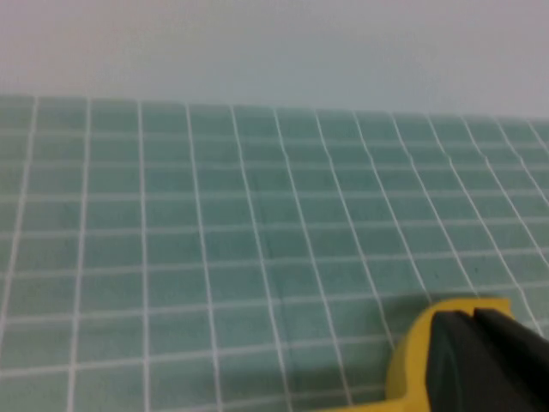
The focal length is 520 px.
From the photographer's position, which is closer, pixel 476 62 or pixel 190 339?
pixel 190 339

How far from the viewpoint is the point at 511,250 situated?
550mm

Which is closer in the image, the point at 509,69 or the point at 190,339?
the point at 190,339

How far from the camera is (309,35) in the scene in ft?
1.70

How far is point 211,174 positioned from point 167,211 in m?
0.07

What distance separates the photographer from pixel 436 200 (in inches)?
22.32

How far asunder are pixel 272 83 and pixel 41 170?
25.1cm

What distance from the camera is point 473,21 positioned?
1.766ft

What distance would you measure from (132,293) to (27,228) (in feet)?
0.33

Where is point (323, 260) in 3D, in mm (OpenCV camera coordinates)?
(48, 39, 472)

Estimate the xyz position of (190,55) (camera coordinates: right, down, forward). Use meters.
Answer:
(-0.080, -0.161, 0.517)

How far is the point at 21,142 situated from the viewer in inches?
18.82

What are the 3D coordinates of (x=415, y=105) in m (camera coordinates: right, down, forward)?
(0.173, -0.135, 0.627)

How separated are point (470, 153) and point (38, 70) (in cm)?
48.8

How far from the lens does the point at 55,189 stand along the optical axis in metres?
0.45

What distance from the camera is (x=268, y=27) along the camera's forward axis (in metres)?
0.51

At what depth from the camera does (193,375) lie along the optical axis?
376 mm

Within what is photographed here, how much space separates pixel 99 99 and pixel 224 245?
213mm

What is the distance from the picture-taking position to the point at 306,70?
0.56m

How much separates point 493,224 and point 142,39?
0.41m
